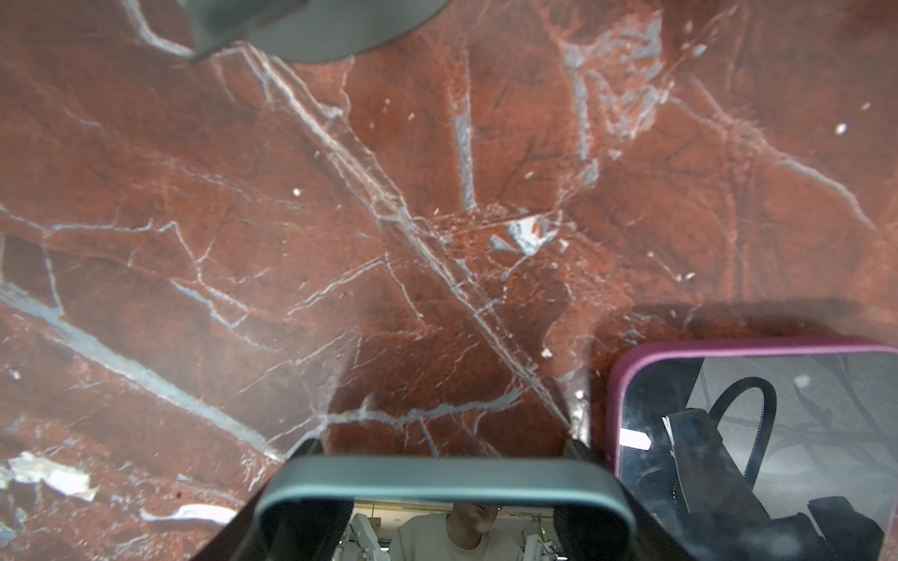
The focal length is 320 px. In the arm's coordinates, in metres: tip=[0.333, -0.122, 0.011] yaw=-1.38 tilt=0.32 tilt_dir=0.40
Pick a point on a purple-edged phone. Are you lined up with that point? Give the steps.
Purple-edged phone: pixel (753, 441)
Going straight down, the gripper lands at: (446, 448)
Gap right in the picture ≈ 0.083 m
Gap up in the picture ≈ 0.012 m
Picture right, in the arm's axes = (cos(yaw), sin(yaw)) = (cos(-1.38), sin(-1.38)) = (0.190, -0.982)
Picture up, in the arm's axes = (-sin(yaw), cos(yaw)) = (0.982, 0.190)
Move = gap right × picture right + gap up × picture up = 0.083 × (0.190, -0.982) + 0.012 × (0.982, 0.190) = (0.028, -0.079) m
Target = tip + move = (0.333, -0.122) + (0.028, -0.079) = (0.361, -0.201) m
Distance to move = √(0.028² + (-0.079)²) = 0.084 m
Lined up (within 0.02 m)? 0.084 ≥ 0.02, so no
